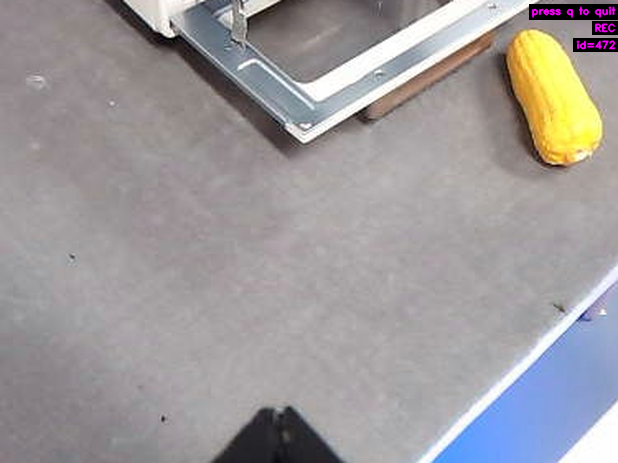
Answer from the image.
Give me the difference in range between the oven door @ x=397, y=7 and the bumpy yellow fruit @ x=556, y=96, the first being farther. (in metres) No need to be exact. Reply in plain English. Along the viewing axis, the oven door @ x=397, y=7 lies beyond the bumpy yellow fruit @ x=556, y=96 by 0.10 meters.
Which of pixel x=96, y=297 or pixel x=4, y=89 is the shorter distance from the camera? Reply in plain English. Of pixel x=96, y=297 and pixel x=4, y=89, the camera is closer to pixel x=96, y=297.
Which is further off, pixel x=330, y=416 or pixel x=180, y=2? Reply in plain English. As for pixel x=330, y=416 and pixel x=180, y=2, the farther away is pixel x=180, y=2.
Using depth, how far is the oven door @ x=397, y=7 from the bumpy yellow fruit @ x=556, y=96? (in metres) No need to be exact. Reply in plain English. Straight-line distance, the oven door @ x=397, y=7 to the bumpy yellow fruit @ x=556, y=96: 0.17 meters.
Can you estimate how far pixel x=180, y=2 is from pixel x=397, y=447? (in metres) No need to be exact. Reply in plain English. The 3D distance between pixel x=397, y=447 and pixel x=180, y=2 comes to 0.37 meters.
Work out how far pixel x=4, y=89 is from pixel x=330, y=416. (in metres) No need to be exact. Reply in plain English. Straight-line distance, pixel x=4, y=89 to pixel x=330, y=416: 0.36 meters.
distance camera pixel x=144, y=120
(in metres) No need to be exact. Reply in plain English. The distance between the lens and pixel x=144, y=120 is 0.58 meters.
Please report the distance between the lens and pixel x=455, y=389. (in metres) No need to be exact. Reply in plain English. Measured from the camera, pixel x=455, y=389 is 0.47 meters away.
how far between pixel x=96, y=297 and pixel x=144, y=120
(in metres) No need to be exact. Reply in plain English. The straight-line distance between pixel x=96, y=297 and pixel x=144, y=120 is 0.16 meters.
